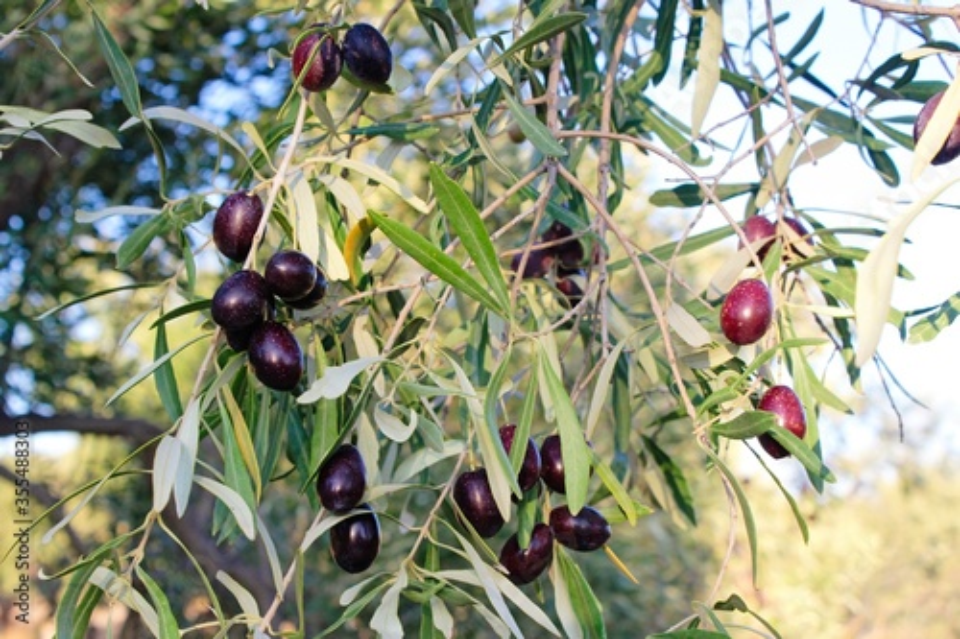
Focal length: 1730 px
- What's the as-the-crow-flies distance from the purple olive near <356, 540> to the narrow leaf near <569, 438>?
- Best guess: 8.1 centimeters.
- Next: overall length of the ripe olive near <784, 417>.
- Best guess, 2.3 centimeters.
- What's the minimum gripper opening that fits around the purple olive near <356, 540>?
- 1.7 centimeters
- Guess how far the ripe olive near <784, 417> is from the lens.
- About 55.9 centimeters.
